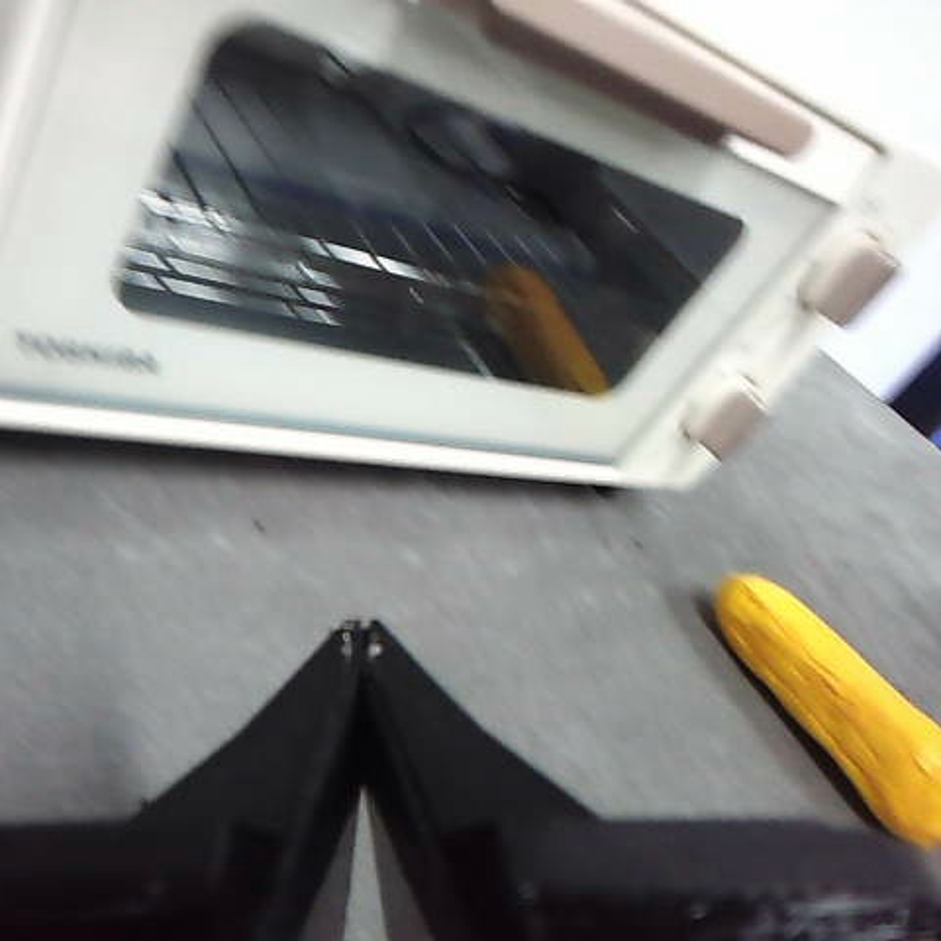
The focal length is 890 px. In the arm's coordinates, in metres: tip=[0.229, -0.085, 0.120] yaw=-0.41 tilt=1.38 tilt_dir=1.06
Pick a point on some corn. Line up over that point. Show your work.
Corn: pixel (845, 706)
Spot straight below the gripper: below the image
Gap right in the image ≈ 0.258 m
Gap up in the image ≈ 0.164 m
Image right, in the arm's axes = (cos(yaw), sin(yaw)) = (cos(-0.41), sin(-0.41)) = (0.917, -0.399)
Image up, in the arm's axes = (-sin(yaw), cos(yaw)) = (0.399, 0.917)
Move = gap right * image right + gap up * image up = 0.258 * (0.917, -0.399) + 0.164 * (0.399, 0.917) = (0.302, 0.047) m
Goal = tip + move = (0.229, -0.085) + (0.302, 0.047) = (0.531, -0.038) m
Distance to move = sqrt(0.302^2 + 0.047^2) = 0.306 m
Already lined up (within 0.02 m)? 0.306 >= 0.02, so no
